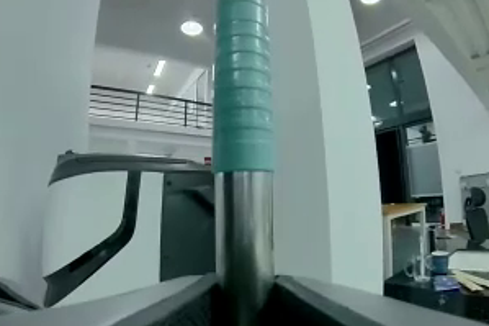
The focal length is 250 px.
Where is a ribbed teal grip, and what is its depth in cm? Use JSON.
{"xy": [242, 64], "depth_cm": 9.7}
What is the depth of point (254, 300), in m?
0.089
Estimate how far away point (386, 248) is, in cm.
188.2
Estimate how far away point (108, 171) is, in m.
0.680
